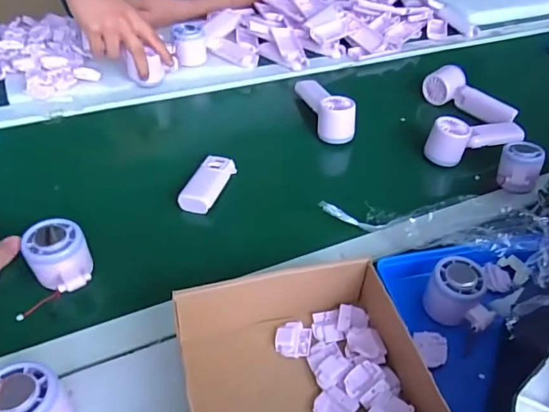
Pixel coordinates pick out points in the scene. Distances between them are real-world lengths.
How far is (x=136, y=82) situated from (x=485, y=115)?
583mm

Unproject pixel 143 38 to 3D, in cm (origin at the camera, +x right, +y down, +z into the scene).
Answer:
(-19.8, -25.6, 77.5)

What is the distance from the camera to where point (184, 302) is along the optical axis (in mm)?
425

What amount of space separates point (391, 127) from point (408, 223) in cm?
50.2

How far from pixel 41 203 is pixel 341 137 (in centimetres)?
51.6

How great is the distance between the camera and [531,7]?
3.903 ft

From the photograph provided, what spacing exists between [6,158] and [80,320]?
41.4 centimetres

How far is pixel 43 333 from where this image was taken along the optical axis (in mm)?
514

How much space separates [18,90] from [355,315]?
25.21 inches

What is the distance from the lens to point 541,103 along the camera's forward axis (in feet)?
3.55

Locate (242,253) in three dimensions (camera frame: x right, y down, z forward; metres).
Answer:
(-0.058, 0.092, 0.920)

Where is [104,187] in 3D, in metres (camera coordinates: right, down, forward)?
(-0.294, -0.030, 0.874)

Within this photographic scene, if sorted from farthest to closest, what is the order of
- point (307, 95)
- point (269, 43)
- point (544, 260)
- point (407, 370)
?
point (269, 43)
point (307, 95)
point (407, 370)
point (544, 260)

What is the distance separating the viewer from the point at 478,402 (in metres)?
0.41

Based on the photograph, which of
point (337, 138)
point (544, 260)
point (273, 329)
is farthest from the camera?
point (337, 138)

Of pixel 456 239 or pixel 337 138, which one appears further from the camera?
pixel 337 138

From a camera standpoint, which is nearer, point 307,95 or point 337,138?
point 337,138

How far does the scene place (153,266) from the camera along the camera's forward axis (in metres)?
0.90

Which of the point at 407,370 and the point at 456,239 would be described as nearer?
the point at 407,370

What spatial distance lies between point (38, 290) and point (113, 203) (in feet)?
1.24

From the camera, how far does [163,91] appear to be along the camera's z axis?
2.744 ft

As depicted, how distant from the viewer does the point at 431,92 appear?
2.697 feet

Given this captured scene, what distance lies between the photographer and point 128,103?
2.700 ft
